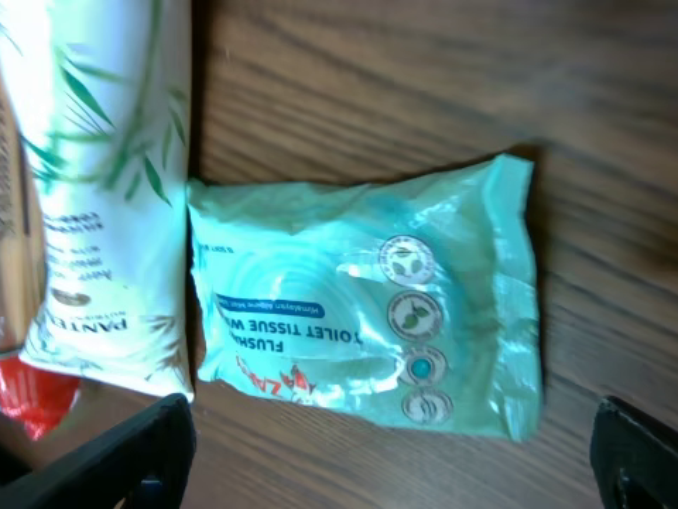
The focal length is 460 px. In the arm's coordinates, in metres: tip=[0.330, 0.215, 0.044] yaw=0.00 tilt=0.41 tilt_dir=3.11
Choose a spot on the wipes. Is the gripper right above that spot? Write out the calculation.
Wipes: pixel (365, 332)
Where the gripper would land: (437, 340)
Gap right in the image ≈ -0.020 m
Gap up in the image ≈ -0.001 m
Image right, in the arm's axes = (cos(yaw), sin(yaw)) = (cos(0.00), sin(0.00)) = (1.000, 0.000)
Image up, in the arm's axes = (-sin(yaw), cos(yaw)) = (0.000, 1.000)
Move = gap right · image right + gap up · image up = -0.020 · (1.000, 0.000) + (-0.001) · (0.000, 1.000) = (-0.020, -0.001) m
Goal = tip + move = (0.330, 0.215) + (-0.020, -0.001) = (0.310, 0.214) m
Distance to move = √((-0.020)² + (-0.001)²) = 0.02002 m
Lined up (within 0.02 m)? 0.02002 ≥ 0.02, so no
